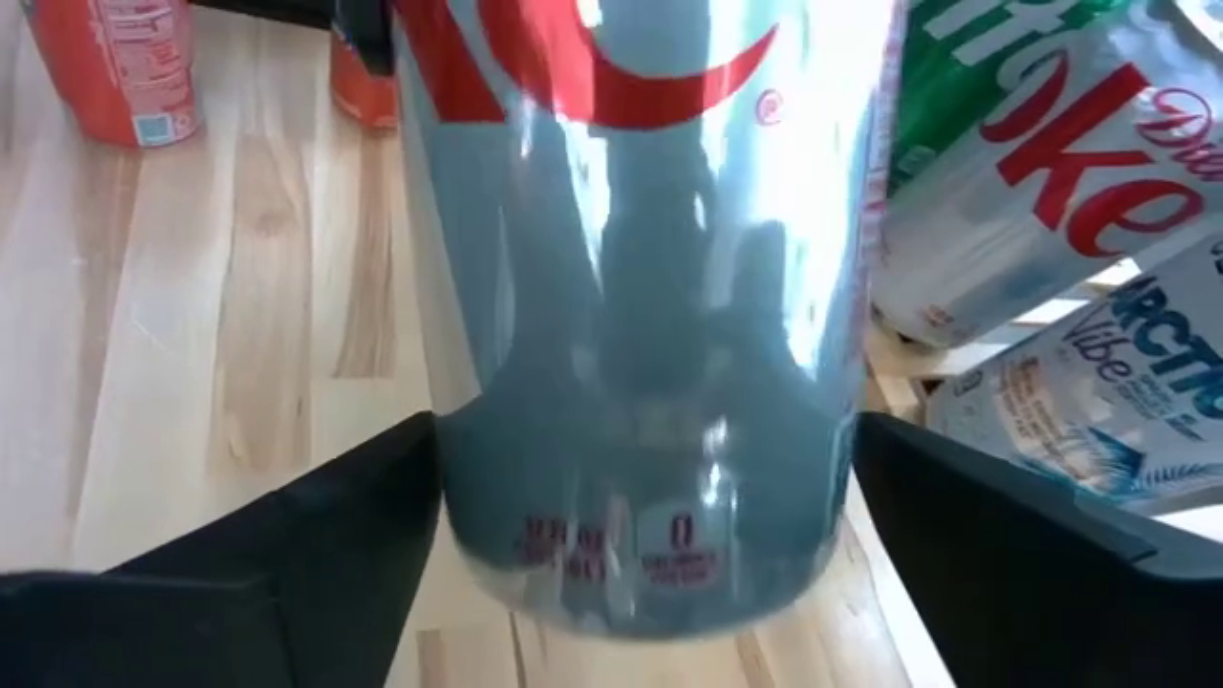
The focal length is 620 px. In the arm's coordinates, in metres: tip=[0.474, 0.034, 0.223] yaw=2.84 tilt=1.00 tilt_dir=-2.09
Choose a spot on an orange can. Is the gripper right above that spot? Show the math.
Orange can: pixel (364, 92)
Going straight down, the gripper lands at: (666, 443)
Gap right in the picture ≈ -0.111 m
Gap up in the picture ≈ 0.295 m
Picture right, in the arm's axes = (cos(yaw), sin(yaw)) = (cos(2.84), sin(2.84)) = (-0.955, 0.297)
Picture up, in the arm's axes = (-sin(yaw), cos(yaw)) = (-0.297, -0.955)
Move = gap right * picture right + gap up * picture up = -0.111 * (-0.955, 0.297) + 0.295 * (-0.297, -0.955) = (0.018, -0.315) m
Target = tip + move = (0.474, 0.034) + (0.018, -0.315) = (0.492, -0.281) m
Length of the move = sqrt(0.018^2 + (-0.315)^2) = 0.316 m
Lined up (within 0.02 m)? 0.316 >= 0.02, so no
